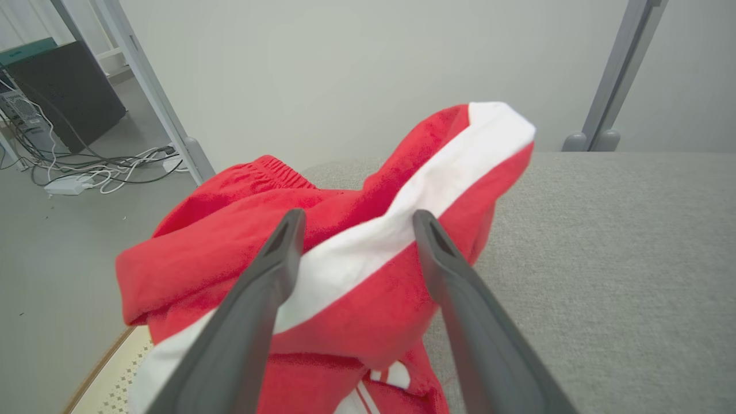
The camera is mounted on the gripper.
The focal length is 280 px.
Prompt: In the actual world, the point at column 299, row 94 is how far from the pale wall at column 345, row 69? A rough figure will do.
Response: The distance of the point at column 299, row 94 from the pale wall at column 345, row 69 is about 13 centimeters.

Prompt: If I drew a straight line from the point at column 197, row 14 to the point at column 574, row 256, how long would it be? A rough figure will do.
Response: The straight-line distance between the point at column 197, row 14 and the point at column 574, row 256 is 77 centimeters.

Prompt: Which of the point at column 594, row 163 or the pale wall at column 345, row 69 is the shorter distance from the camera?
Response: Comparing how far the point at column 594, row 163 and the pale wall at column 345, row 69 are from the camera, the nearer is the point at column 594, row 163.

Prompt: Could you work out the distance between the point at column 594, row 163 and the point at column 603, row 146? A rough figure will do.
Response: The straight-line distance between the point at column 594, row 163 and the point at column 603, row 146 is 38 centimeters.

